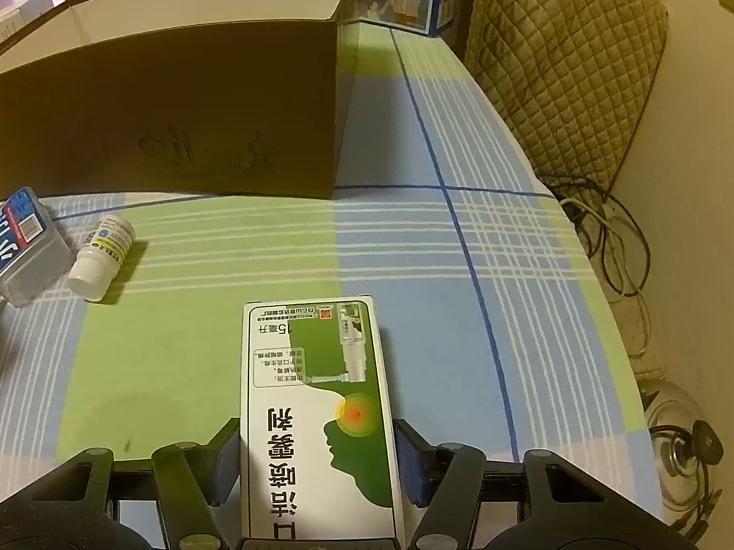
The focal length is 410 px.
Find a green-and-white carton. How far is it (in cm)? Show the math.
Pixel: (317, 436)
Endpoints: (241, 423), (390, 418)
Apparent size = √((390 - 241)² + (423 - 418)²) = 149 px
Real size ≈ 4.9 cm
Depth = focal length × real size / apparent size = 410 × 4.9 / 149 = 13.5 cm
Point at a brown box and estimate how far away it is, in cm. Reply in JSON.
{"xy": [197, 78], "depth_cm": 17.3}
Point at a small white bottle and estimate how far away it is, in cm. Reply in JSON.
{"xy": [107, 246], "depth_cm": 20.3}
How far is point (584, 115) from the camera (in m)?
0.534
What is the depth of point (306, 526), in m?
0.111
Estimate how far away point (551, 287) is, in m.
0.210
